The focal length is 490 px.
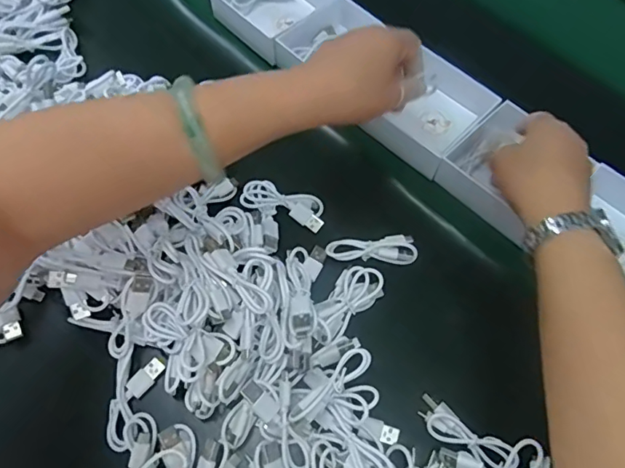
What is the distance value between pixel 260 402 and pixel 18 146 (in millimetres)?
220

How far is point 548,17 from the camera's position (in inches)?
36.62

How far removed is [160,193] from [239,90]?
3.17 inches

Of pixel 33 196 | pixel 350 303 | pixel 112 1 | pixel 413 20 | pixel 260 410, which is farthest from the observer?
pixel 413 20

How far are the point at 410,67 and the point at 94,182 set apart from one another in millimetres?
254

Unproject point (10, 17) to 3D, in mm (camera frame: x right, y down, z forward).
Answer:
(-307, -221, 502)

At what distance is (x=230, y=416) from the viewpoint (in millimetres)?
348

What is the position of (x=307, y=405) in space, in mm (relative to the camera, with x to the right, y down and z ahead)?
(-3, 114, 328)

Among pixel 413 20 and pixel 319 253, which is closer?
pixel 319 253

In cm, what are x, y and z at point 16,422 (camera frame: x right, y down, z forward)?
(-24.2, 15.4, 40.4)

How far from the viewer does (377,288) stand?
0.388 meters

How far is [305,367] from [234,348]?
0.052 m

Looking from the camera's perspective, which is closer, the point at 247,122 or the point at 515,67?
the point at 247,122

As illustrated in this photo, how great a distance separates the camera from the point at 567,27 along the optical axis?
0.905 m

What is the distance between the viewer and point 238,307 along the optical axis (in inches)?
14.09

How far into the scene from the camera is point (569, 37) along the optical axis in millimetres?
907

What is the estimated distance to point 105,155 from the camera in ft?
0.877

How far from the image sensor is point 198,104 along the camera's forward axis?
29.5 centimetres

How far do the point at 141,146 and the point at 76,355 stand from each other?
0.233 meters

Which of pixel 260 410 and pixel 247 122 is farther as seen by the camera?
pixel 260 410

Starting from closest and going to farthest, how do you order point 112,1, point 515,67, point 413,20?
point 112,1
point 515,67
point 413,20

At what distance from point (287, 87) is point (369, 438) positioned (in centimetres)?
24.6

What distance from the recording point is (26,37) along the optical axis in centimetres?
49.9
